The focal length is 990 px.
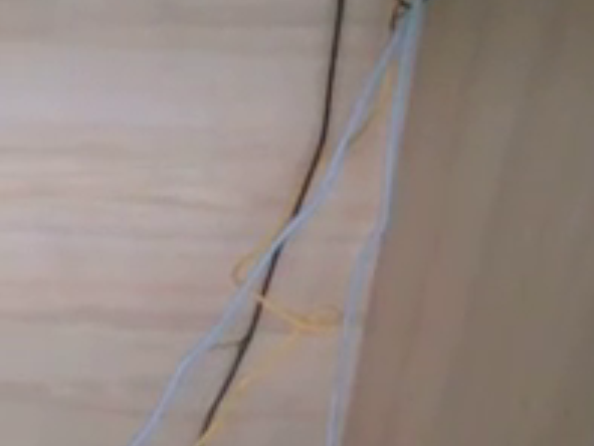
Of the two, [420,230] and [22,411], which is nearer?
[420,230]

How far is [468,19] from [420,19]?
0.336 ft

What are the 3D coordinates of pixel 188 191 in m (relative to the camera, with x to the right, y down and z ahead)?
(-0.106, -0.028, 0.957)

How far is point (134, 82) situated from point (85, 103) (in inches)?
1.94

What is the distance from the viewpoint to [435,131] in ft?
2.58

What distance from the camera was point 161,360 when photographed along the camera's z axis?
1.11m

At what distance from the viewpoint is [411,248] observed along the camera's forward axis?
2.824 ft

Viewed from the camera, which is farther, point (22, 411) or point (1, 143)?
point (22, 411)

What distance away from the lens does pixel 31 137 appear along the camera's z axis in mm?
909

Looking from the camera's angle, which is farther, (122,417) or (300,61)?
(122,417)

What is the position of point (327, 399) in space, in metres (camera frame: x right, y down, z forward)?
(0.034, 0.211, 1.159)

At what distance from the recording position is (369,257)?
1.01 meters

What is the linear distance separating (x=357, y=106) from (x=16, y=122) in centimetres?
30.6

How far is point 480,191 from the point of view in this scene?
0.67 m

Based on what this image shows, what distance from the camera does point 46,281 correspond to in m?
1.02

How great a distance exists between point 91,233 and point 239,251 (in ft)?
0.49

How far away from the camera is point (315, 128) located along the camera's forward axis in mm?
917

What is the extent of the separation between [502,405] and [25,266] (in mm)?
578

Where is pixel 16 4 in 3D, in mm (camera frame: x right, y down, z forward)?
(-231, -177, 829)

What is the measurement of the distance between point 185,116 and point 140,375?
14.13 inches

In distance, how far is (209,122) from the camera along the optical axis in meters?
0.91
